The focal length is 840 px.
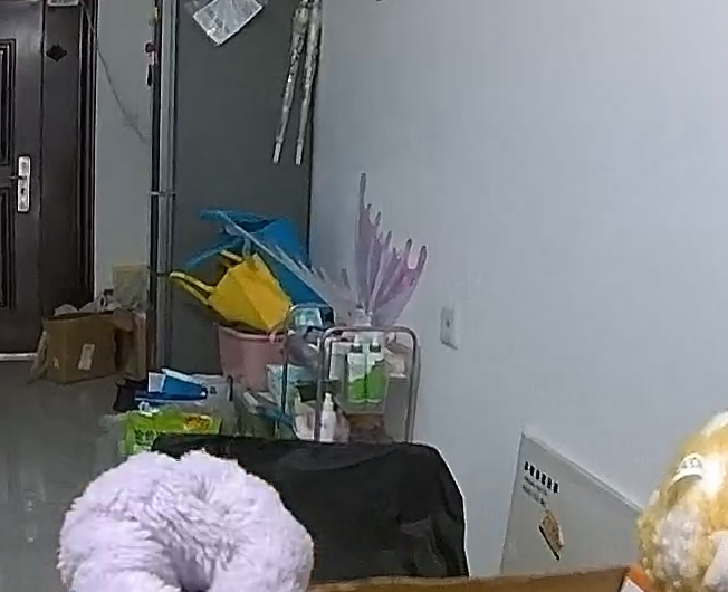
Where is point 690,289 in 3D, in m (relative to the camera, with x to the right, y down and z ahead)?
(0.481, -0.026, 1.166)

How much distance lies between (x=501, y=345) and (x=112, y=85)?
3473 millimetres

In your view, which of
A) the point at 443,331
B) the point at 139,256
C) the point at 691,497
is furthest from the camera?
the point at 139,256

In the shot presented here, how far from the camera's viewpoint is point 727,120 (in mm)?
1083

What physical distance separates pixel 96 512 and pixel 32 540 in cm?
247.7

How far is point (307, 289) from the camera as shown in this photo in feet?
7.994

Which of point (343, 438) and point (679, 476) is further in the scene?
point (343, 438)

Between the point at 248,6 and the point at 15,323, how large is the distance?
2534 mm

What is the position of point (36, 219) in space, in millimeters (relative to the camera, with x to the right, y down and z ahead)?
(-1804, -473, 4431)

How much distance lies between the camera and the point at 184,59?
2.852 meters

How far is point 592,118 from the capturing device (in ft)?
4.620

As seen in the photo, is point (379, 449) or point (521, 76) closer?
point (379, 449)

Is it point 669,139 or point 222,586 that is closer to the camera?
point 222,586

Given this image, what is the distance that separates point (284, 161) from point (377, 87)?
0.712 m

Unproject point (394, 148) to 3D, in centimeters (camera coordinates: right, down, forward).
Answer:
(9.2, -40.9, 229.2)

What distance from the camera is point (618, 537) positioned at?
126.1cm

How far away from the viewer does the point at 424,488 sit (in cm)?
122.0

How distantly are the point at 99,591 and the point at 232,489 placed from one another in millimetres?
35

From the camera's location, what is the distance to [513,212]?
167.5cm

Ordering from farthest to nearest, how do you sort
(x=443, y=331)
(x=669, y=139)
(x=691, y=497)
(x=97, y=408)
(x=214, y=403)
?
1. (x=97, y=408)
2. (x=214, y=403)
3. (x=443, y=331)
4. (x=669, y=139)
5. (x=691, y=497)

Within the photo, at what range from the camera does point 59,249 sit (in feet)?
14.761

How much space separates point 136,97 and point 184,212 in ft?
6.250

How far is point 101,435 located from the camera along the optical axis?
3296mm
